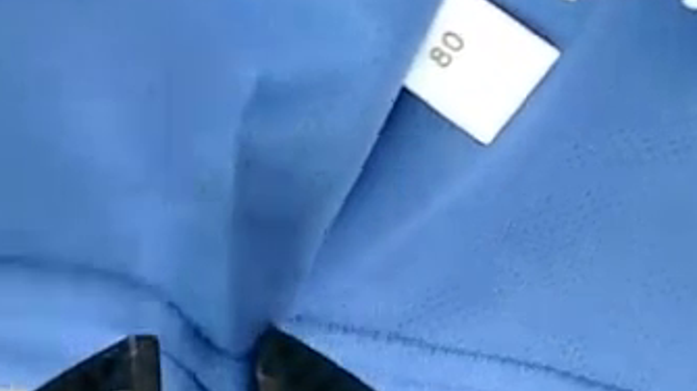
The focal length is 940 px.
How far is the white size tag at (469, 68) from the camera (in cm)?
11.9
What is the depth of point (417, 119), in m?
0.130
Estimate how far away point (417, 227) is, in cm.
13.8
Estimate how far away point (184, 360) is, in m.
0.147
